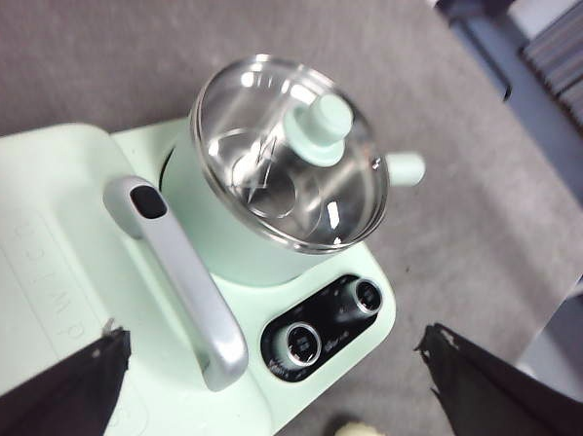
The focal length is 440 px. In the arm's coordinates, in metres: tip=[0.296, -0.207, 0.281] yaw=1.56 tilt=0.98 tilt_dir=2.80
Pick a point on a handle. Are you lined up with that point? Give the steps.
Handle: pixel (137, 206)
Spot straight below the gripper: (155, 424)
Offset right in the picture ≈ -0.035 m
Offset up in the picture ≈ 0.112 m
Picture right, in the arm's axes = (cos(yaw), sin(yaw)) = (cos(1.56), sin(1.56)) = (0.011, 1.000)
Picture up, in the arm's axes = (-sin(yaw), cos(yaw)) = (-1.000, 0.011)
Move = offset right * picture right + offset up * picture up = -0.035 * (0.011, 1.000) + 0.112 * (-1.000, 0.011) = (-0.112, -0.034) m
New position = tip + move = (0.296, -0.207) + (-0.112, -0.034) = (0.184, -0.241) m
Length of the move = sqrt((-0.112)^2 + (-0.034)^2) = 0.117 m
Lined up (within 0.02 m)? 0.117 >= 0.02, so no
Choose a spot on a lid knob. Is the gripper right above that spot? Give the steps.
Lid knob: pixel (317, 127)
Spot straight below the gripper: (155, 424)
Offset right in the picture ≈ 0.058 m
Offset up in the picture ≈ 0.167 m
Picture right, in the arm's axes = (cos(yaw), sin(yaw)) = (cos(1.56), sin(1.56)) = (0.011, 1.000)
Picture up, in the arm's axes = (-sin(yaw), cos(yaw)) = (-1.000, 0.011)
Move = offset right * picture right + offset up * picture up = 0.058 * (0.011, 1.000) + 0.167 * (-1.000, 0.011) = (-0.166, 0.060) m
New position = tip + move = (0.296, -0.207) + (-0.166, 0.060) = (0.130, -0.147) m
Length of the move = sqrt((-0.166)^2 + 0.060^2) = 0.177 m
Lined up (within 0.02 m)? 0.177 >= 0.02, so no
